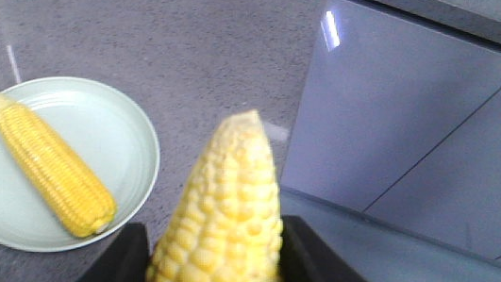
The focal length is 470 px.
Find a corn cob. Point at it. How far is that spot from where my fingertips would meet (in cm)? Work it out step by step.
Where the fingertips would meet: at (214, 246), depth: about 12.0 cm
Corn cob: at (75, 195), depth: about 41.7 cm
Forward = object depth - fingertip depth = 41.7 - 12.0 = 29.7 cm
Right of the fingertips: about -12.3 cm
Down from the fingertips: about 2.9 cm
Total distance = sqrt(forward^2 + right^2 + down^2) = sqrt(29.7^2 + (-12.3)^2 + 2.9^2) = 32.3 cm
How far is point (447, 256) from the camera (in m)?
1.480
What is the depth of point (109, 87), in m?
0.520
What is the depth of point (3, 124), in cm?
44.8
